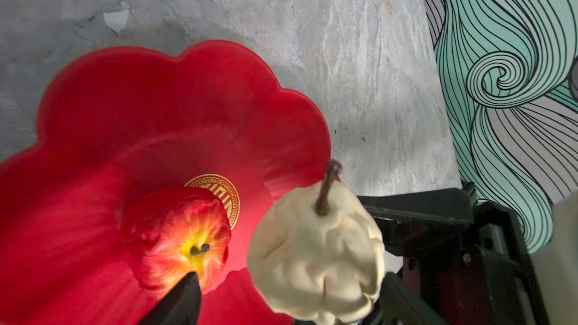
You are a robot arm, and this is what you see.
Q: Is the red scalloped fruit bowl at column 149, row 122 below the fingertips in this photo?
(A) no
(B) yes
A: A
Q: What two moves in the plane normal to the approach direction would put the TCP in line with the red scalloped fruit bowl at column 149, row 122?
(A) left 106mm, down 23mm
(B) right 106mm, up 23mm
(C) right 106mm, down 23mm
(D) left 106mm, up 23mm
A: D
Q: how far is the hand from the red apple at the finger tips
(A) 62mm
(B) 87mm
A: B
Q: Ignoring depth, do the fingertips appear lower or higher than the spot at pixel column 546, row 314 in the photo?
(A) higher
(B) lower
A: A
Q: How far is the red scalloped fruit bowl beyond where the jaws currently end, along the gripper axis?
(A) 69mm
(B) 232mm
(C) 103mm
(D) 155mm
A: C
